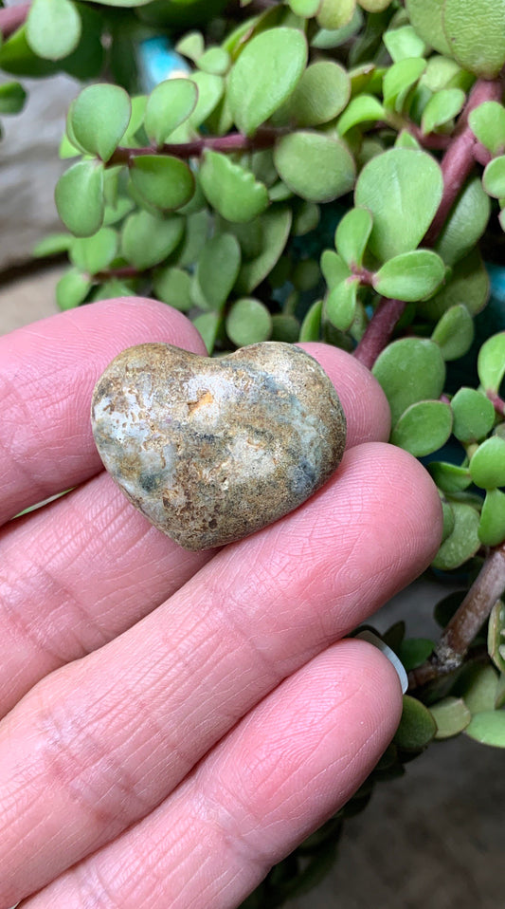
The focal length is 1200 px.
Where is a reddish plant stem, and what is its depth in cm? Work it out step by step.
Pixel: (451, 190)
Opposite edges: (366, 363), (496, 79)
Size in the image = √((496 - 366)² + (363 - 79)²) = 312 px
Actual size ≈ 4.7 cm
Depth = focal length · actual size / size in the image = 1200 · 4.7 / 312 = 18.1 cm
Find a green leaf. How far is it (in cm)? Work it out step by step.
Pixel: (399, 198)
Opposite edges: (388, 258), (408, 149)
Size in the image = √((408 - 388)² + (258 - 149)²) = 111 px
Actual size ≈ 1.6 cm
Depth = focal length · actual size / size in the image = 1200 · 1.6 / 111 = 17.3 cm
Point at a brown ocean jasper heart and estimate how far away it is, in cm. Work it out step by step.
Pixel: (217, 436)
Opposite edges: (94, 435), (344, 436)
Size in the image = √((344 - 94)² + (436 - 435)²) = 250 px
Actual size ≈ 3.4 cm
Depth = focal length · actual size / size in the image = 1200 · 3.4 / 250 = 16.3 cm
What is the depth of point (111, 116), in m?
0.173
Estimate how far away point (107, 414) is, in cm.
16.3
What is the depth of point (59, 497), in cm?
18.8
